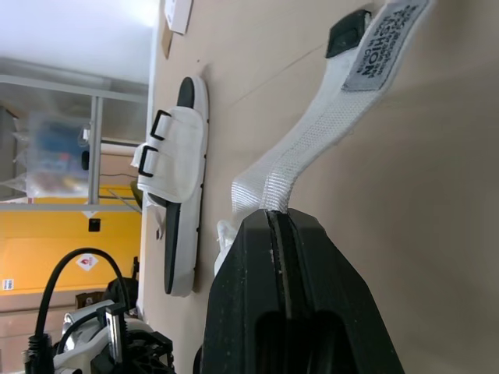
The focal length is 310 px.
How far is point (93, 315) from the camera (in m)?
0.292
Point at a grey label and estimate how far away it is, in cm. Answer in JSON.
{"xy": [376, 58], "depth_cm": 10.0}
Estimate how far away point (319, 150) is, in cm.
9.5
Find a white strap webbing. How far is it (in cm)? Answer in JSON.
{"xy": [359, 75], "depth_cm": 10.3}
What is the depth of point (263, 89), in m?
0.229
